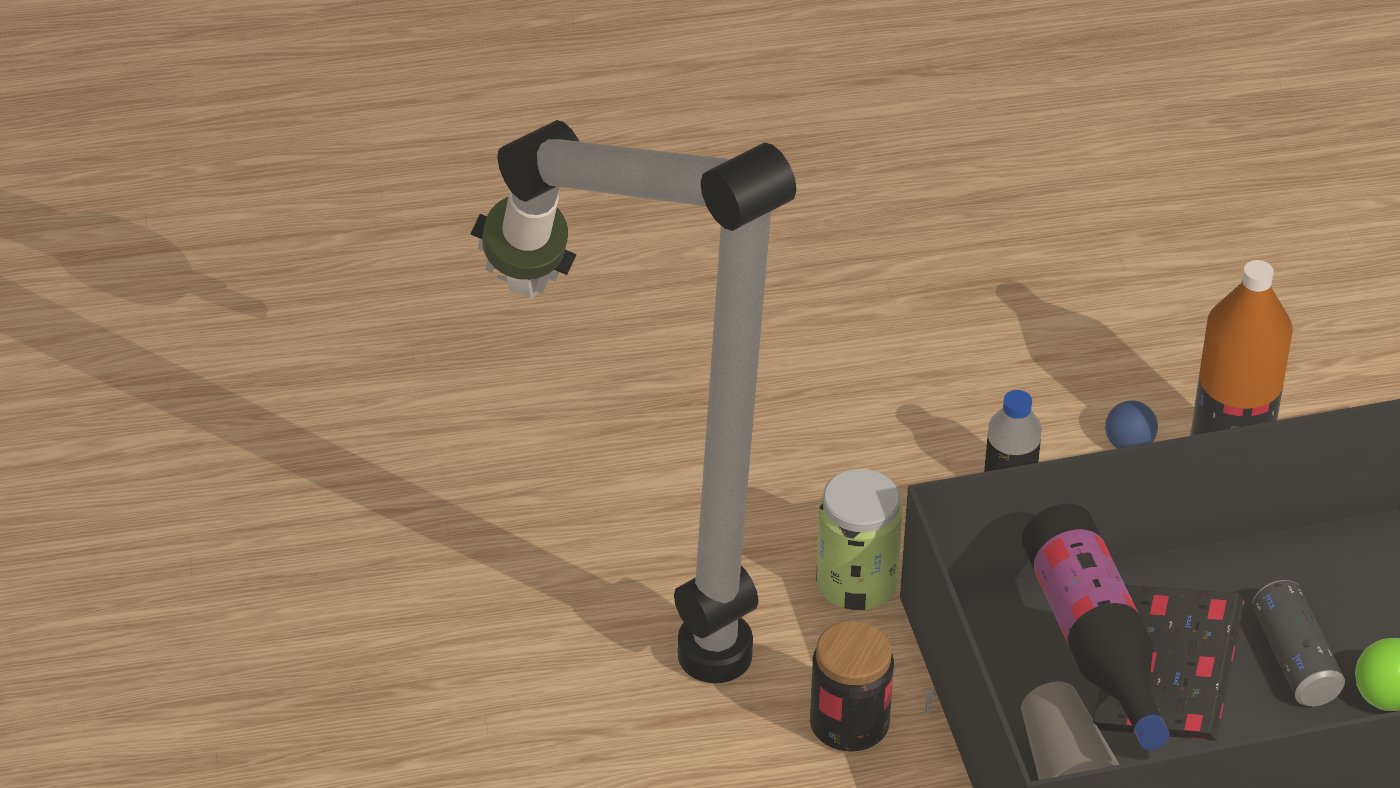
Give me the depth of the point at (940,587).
about 12.0 feet
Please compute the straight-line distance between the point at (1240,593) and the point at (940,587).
about 1.2 feet
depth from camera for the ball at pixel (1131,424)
about 13.0 feet
